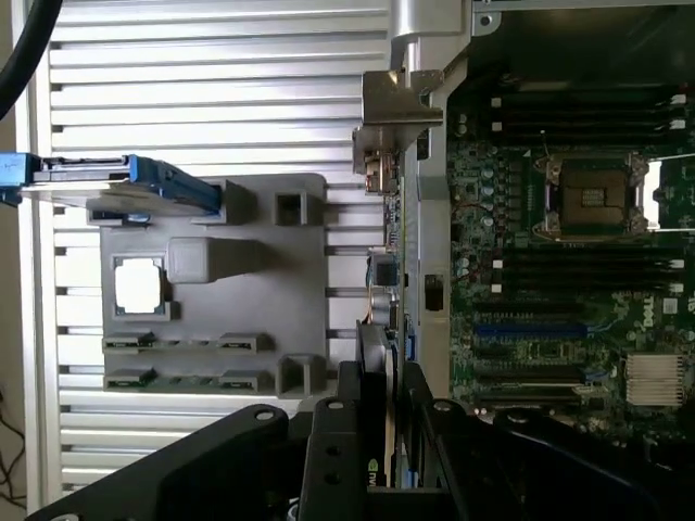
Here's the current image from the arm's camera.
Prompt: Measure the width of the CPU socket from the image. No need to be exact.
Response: 8 cm

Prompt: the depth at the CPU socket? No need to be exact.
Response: 37 cm

